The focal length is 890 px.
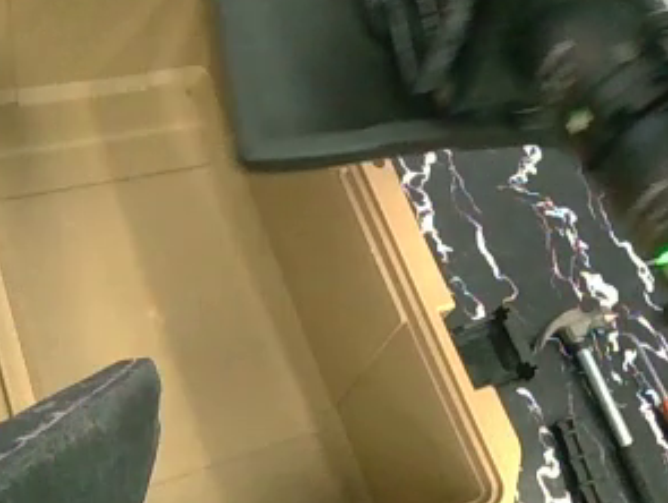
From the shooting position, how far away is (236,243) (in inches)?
26.70

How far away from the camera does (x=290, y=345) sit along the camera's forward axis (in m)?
0.651

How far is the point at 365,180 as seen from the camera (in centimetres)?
53.1

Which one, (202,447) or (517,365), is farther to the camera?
(202,447)

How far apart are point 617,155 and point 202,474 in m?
0.405

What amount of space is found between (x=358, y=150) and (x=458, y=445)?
0.200 meters

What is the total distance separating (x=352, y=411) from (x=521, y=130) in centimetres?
29.9

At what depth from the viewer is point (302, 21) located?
16.00 inches

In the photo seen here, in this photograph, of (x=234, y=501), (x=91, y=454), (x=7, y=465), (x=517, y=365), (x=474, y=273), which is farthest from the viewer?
(x=474, y=273)

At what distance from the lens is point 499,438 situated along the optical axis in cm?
47.0

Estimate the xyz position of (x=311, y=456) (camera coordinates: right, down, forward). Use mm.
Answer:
(-15, 142, 615)

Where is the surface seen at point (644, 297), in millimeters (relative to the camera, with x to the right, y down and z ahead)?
(277, 41, 766)

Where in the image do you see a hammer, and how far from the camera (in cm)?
(605, 395), 69.7 cm

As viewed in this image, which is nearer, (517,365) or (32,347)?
(517,365)

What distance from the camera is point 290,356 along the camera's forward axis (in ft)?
2.121

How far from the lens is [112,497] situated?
0.433ft

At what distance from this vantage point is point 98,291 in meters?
0.633

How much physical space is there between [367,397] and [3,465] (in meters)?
0.485
